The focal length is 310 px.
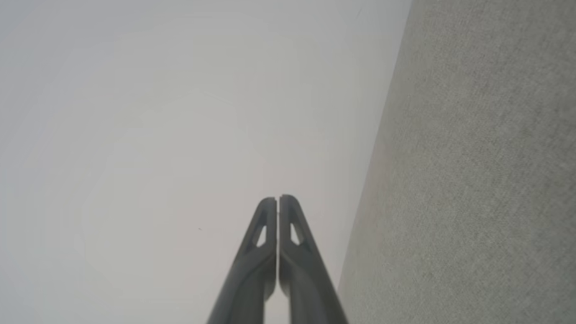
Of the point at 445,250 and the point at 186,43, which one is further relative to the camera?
the point at 186,43

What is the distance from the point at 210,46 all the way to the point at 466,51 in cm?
42.0

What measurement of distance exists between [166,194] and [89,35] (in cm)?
34.4

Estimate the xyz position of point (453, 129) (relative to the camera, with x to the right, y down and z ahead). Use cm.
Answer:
(11.9, -2.3, 22.5)

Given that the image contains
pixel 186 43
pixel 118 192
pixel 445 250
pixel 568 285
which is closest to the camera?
pixel 568 285

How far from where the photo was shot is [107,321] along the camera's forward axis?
0.899 metres

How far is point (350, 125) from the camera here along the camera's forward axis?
59.6 centimetres

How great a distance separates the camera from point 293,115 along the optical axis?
23.24 inches

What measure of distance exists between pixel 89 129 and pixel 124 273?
0.415 metres

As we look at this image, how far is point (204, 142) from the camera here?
611 mm

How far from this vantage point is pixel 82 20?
483 mm

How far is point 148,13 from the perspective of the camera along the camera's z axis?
1.594 ft

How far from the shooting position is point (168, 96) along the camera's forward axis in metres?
0.559

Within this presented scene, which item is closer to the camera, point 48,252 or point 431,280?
point 431,280

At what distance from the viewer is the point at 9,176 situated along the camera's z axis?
62.6cm

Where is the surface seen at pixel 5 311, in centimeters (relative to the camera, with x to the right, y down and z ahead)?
(-79.3, 42.3, 80.3)

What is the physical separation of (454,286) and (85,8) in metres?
0.619

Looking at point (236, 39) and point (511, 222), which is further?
point (236, 39)

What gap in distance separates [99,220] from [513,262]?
30.63 inches

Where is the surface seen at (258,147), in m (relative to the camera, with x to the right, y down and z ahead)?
(-0.061, -0.030, 0.622)

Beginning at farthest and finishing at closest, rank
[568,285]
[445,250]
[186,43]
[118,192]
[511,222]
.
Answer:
[118,192] > [186,43] > [445,250] > [511,222] > [568,285]

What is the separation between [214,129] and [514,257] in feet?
1.704

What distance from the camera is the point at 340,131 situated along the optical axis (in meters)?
0.603
